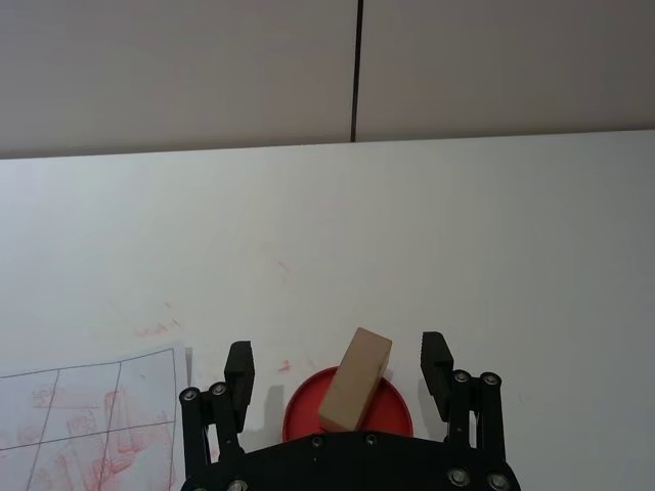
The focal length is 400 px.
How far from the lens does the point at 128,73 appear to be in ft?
1.011

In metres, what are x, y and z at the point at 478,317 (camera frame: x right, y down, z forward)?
(0.101, 0.047, 0.264)

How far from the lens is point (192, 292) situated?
269mm

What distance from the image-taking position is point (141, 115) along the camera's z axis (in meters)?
0.334

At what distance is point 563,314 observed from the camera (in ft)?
0.878

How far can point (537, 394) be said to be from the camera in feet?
0.765

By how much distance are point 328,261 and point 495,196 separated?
153 millimetres

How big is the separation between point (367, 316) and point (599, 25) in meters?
0.296

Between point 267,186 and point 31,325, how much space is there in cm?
18.6

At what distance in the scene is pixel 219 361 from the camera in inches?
9.52

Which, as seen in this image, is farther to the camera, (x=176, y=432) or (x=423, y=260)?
(x=423, y=260)

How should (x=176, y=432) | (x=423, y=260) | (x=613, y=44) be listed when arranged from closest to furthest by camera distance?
(x=176, y=432) < (x=423, y=260) < (x=613, y=44)

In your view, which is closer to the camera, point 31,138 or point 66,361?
point 66,361

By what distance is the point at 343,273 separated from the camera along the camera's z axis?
282mm

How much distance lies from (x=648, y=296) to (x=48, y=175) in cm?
46.5

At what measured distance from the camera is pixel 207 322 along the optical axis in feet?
0.844

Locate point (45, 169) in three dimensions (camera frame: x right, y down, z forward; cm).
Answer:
(-23.3, -6.4, 33.3)
